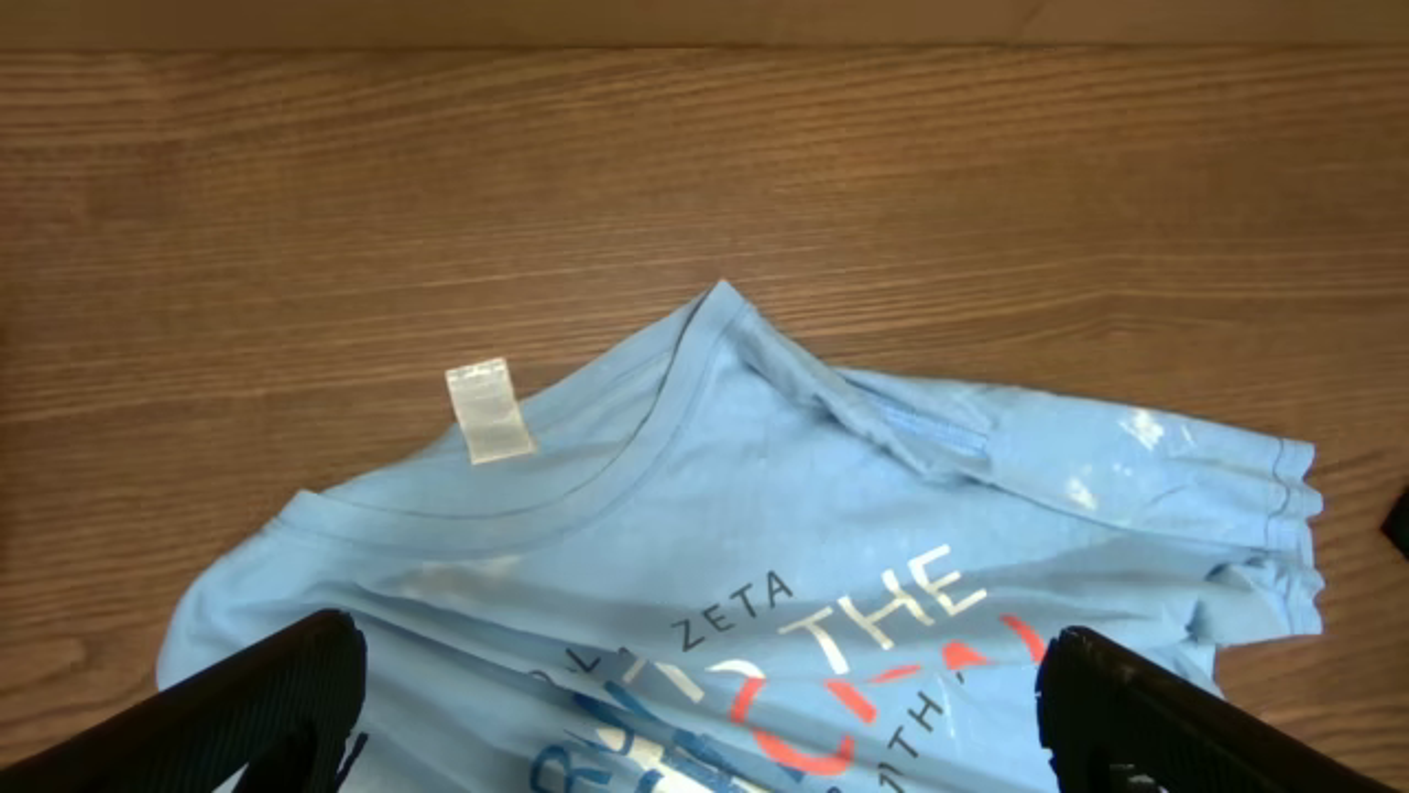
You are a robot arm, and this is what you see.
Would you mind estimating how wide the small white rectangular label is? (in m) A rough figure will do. 0.03 metres.
